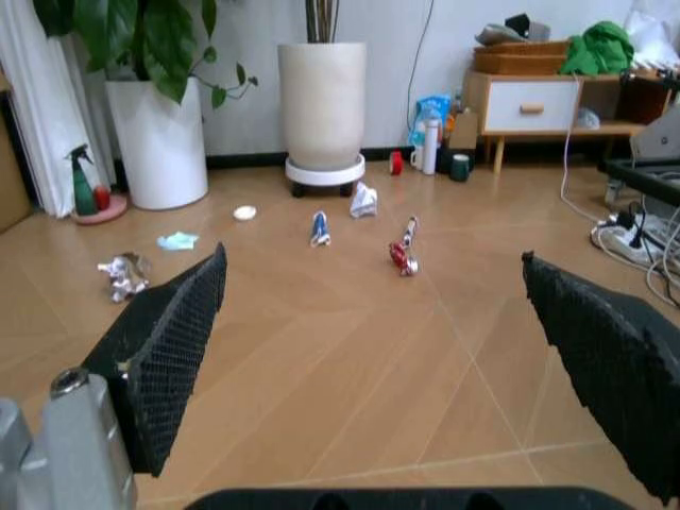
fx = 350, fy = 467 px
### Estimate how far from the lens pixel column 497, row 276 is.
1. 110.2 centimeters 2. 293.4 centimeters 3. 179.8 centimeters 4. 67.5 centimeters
1.

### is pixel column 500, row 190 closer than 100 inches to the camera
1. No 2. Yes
2.

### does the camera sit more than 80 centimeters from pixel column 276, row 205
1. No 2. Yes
2.

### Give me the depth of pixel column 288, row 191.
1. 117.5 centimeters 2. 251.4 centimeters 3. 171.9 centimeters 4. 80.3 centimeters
3.

